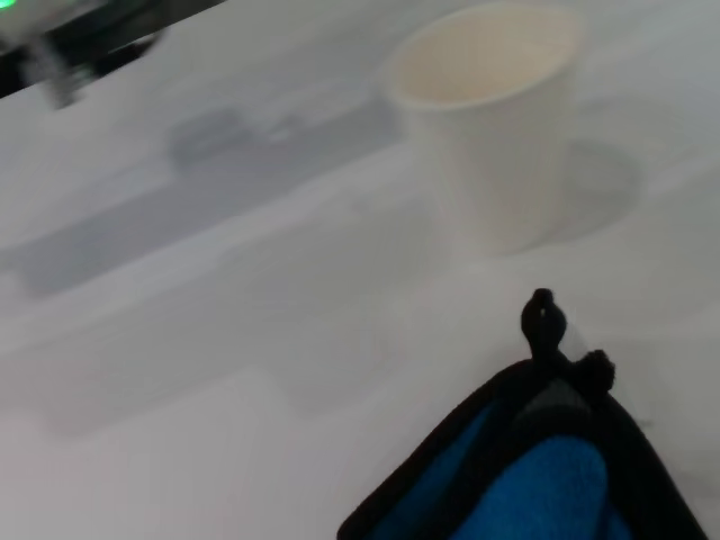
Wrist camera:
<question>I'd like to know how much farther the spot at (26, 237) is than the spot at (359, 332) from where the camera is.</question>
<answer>4.5 in</answer>
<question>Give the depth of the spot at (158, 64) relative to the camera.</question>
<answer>20.8 in</answer>
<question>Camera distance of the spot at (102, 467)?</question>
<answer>10.6 in</answer>
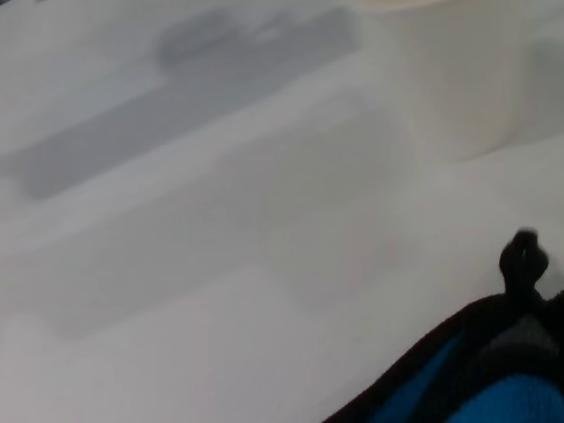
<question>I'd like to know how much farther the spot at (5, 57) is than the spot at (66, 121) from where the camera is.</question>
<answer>3.5 in</answer>
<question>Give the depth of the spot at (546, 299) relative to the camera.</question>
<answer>9.4 in</answer>
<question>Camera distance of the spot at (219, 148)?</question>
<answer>14.0 in</answer>
